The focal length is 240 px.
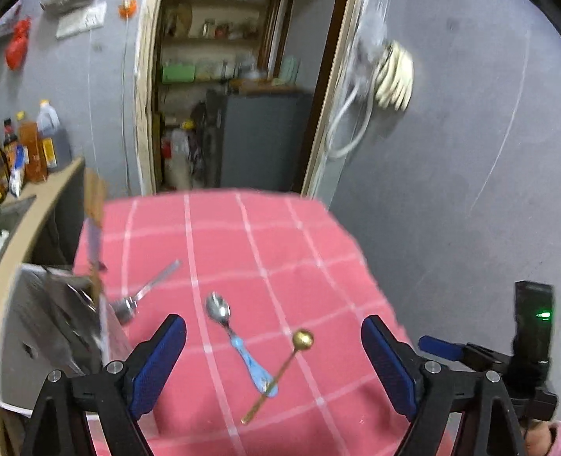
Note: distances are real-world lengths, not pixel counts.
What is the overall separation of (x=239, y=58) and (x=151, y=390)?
2200 millimetres

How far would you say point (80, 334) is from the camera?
0.360 feet

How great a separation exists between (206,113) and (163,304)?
4.812 ft

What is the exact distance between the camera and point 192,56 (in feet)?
4.881

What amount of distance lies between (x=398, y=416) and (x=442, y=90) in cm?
81.7

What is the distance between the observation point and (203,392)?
206 millimetres

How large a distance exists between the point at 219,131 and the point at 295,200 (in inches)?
34.24

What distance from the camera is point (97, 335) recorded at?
117 millimetres

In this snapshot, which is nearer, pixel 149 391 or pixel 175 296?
pixel 149 391

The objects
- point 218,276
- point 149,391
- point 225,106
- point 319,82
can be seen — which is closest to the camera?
point 149,391

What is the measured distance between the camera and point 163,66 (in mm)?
1344

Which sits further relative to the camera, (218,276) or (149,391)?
(218,276)

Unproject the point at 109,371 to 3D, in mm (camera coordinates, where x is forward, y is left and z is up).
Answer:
(58, 62, -49)

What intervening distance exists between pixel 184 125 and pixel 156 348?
2.005 meters

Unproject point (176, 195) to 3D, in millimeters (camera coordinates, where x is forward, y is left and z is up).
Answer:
(453, 210, 69)

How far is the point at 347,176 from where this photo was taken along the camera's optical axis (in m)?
1.024

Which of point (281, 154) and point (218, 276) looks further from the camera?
point (281, 154)

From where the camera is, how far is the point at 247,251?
1.263ft

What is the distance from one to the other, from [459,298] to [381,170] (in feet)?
1.730

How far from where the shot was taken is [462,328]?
1.734 ft

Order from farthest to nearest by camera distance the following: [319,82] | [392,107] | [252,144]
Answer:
[252,144], [319,82], [392,107]

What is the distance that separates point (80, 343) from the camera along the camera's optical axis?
0.109m

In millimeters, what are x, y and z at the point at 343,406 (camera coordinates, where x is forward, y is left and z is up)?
(219, -78, -207)
